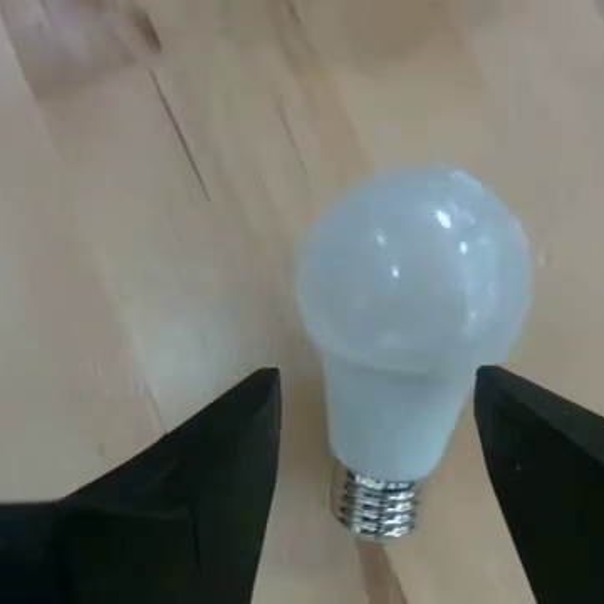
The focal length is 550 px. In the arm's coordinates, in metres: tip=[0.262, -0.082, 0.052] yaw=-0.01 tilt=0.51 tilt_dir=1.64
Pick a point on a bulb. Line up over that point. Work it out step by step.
Bulb: at (390, 307)
Where the gripper would land: (390, 388)
Gap right in the picture: about 0.000 m
Gap up in the picture: about 0.022 m
Picture right, in the arm's axes = (cos(yaw), sin(yaw)) = (cos(-0.01), sin(-0.01)) = (1.000, -0.010)
Picture up, in the arm's axes = (-sin(yaw), cos(yaw)) = (0.010, 1.000)
Move = gap right * picture right + gap up * picture up = 0.000 * (1.000, -0.010) + 0.022 * (0.010, 1.000) = (0.000, 0.022) m
Target = tip + move = (0.262, -0.082) + (0.000, 0.022) = (0.262, -0.060) m
Distance to move = sqrt(0.000^2 + 0.022^2) = 0.022 m
Lined up before the move (within 0.02 m)? 0.022 >= 0.02, so no
